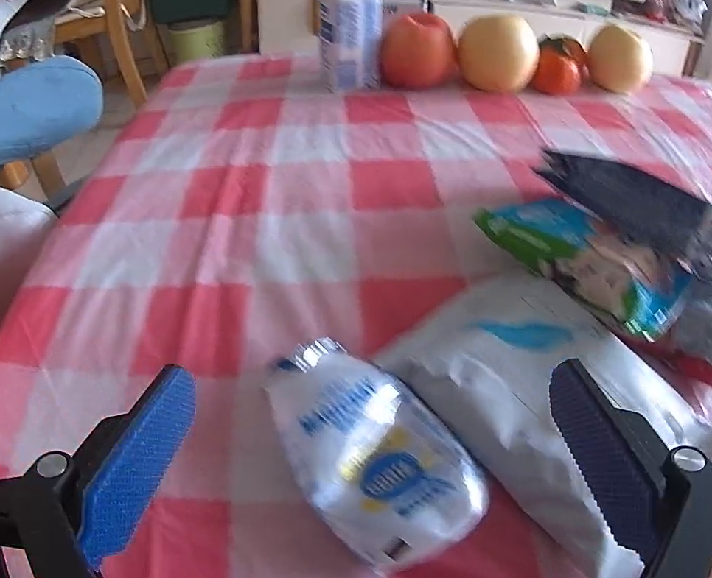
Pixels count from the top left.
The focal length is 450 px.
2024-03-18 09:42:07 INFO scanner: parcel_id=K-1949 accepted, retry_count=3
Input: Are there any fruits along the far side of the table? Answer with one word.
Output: Yes
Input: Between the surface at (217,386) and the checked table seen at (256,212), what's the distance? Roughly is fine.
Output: 122 mm
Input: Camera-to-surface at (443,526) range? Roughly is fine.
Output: 134 mm
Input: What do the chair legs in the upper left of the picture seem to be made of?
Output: They seem to be made of light-coloured wood.
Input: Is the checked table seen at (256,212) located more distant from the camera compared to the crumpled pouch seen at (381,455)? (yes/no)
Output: yes
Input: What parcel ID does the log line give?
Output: K-1949
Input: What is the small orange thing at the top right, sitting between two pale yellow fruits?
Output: A small orange citrus fruit
